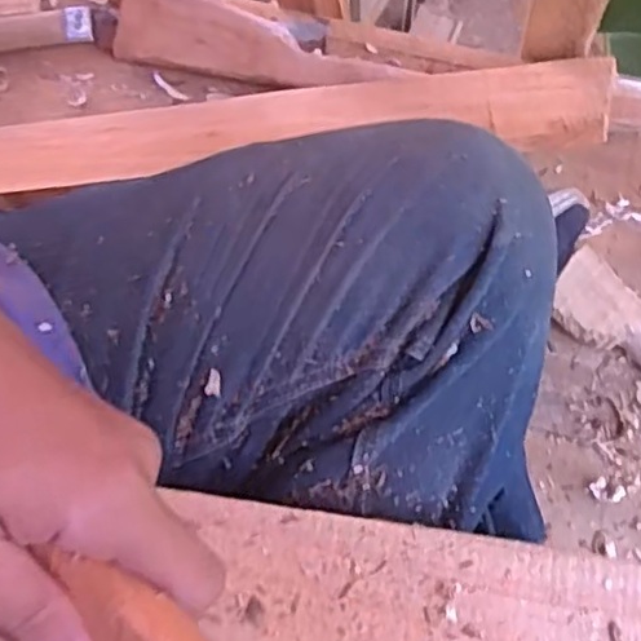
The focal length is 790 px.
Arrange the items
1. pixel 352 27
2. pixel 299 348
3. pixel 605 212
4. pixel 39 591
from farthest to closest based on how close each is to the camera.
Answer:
pixel 352 27, pixel 605 212, pixel 299 348, pixel 39 591

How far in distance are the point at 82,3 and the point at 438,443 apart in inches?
19.26

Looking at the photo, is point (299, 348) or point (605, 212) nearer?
point (299, 348)

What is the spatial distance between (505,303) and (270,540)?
0.492 ft

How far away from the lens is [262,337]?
38.3 cm

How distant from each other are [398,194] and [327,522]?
0.153 metres

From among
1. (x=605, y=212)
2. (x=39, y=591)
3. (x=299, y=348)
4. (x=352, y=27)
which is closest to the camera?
(x=39, y=591)

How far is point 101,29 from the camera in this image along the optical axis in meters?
0.644

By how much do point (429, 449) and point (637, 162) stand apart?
0.312 metres

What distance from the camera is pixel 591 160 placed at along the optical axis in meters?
0.572

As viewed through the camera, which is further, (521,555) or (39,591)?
(521,555)

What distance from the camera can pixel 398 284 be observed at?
364 millimetres

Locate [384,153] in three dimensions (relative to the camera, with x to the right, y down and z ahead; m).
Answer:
(0.032, -0.081, 0.373)

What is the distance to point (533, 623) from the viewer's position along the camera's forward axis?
1.230ft

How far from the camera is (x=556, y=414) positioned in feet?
1.814

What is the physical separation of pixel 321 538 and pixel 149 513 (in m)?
0.134

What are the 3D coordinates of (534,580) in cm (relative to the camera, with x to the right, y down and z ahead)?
(10.3, 12.0, 37.9)

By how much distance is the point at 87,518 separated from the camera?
26.0cm

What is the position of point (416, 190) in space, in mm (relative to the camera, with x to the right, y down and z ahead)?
(45, -61, 357)

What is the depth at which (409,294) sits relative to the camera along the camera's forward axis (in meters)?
0.364

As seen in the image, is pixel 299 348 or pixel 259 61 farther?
pixel 259 61

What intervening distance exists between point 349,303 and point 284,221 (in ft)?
0.167

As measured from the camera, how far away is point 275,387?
38.5 centimetres
